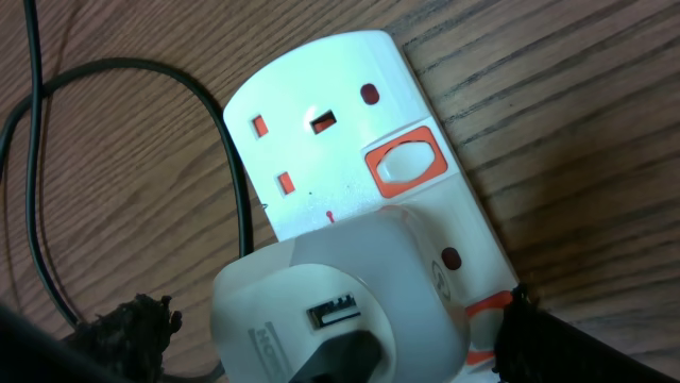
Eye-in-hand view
how far left or right do the fingers have to go to be in line with the white adaptor near (386, 267)
(Unit: inches) Digits only. Count right as positive. Answer: 0.4
Is moving up or moving down in the wrist cam view what aims the gripper at the white adaptor near (386, 267)? Answer: up
